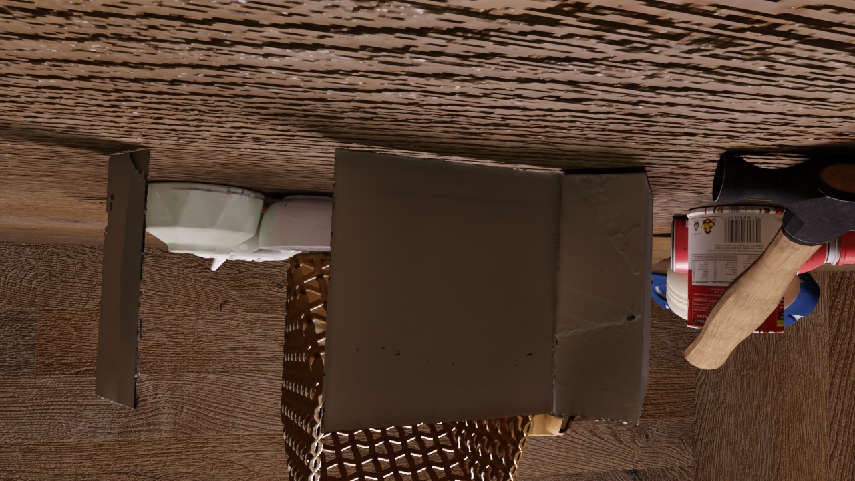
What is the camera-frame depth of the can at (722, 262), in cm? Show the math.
Edge pixels: (756, 206), (756, 332)
Actual size across the view ≈ 12.4 cm
Apparent size = 332 − 206 = 126 px
Focal length ≈ 610 px
Distance from the camera = focal length × actual size ÷ apparent size = 610 × 12.4 ÷ 126 = 60.0 cm
